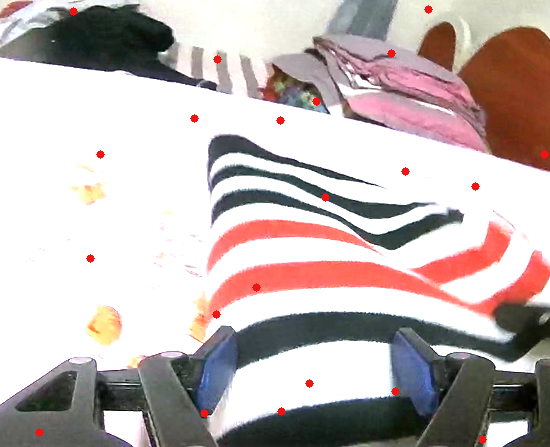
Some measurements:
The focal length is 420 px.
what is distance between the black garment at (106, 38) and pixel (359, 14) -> ~112.7 cm
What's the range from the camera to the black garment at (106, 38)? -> ~101.8 cm
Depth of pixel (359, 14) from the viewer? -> ~164.9 cm
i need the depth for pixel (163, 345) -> ~20.4 cm
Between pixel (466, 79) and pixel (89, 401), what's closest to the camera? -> Pixel (89, 401)
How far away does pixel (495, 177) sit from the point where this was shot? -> ~54.0 cm
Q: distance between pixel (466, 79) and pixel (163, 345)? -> ~157.7 cm
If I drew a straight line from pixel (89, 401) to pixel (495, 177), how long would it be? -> ~59.6 cm
